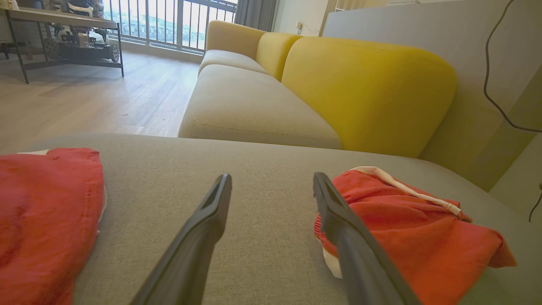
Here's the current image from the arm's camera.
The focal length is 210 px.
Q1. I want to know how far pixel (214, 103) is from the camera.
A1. 70.7 cm

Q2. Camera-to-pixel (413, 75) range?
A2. 63.5 cm

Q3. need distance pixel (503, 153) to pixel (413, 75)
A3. 39.6 cm

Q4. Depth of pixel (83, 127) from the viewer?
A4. 105.3 cm

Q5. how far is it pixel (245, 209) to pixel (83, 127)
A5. 126.2 cm

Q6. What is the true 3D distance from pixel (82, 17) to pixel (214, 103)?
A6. 183.2 cm

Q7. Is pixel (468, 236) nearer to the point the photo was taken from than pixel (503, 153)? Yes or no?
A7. yes

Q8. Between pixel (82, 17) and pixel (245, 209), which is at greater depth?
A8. pixel (82, 17)

